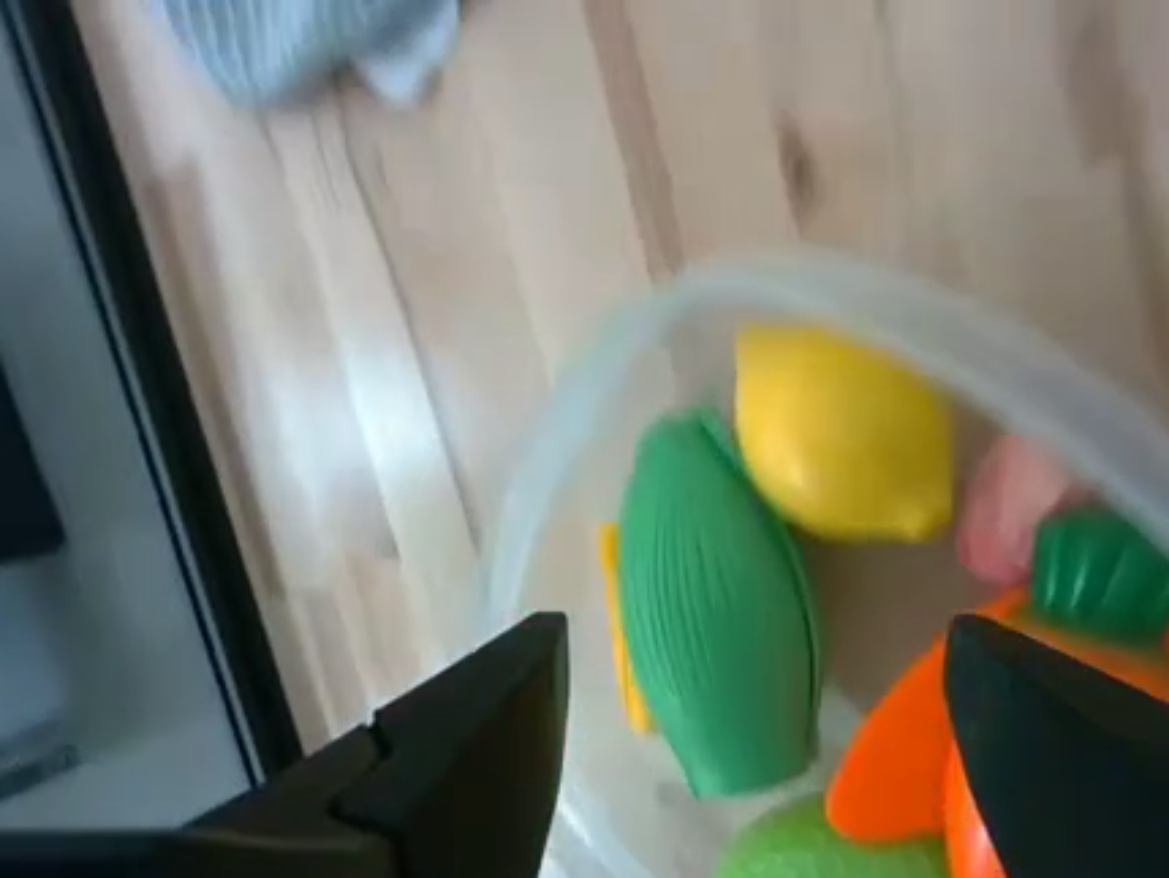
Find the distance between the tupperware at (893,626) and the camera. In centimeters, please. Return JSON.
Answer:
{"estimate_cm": 23.1}
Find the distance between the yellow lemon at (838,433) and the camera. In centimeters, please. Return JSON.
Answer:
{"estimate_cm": 19.4}
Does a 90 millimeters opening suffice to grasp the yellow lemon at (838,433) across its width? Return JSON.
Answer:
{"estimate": true}
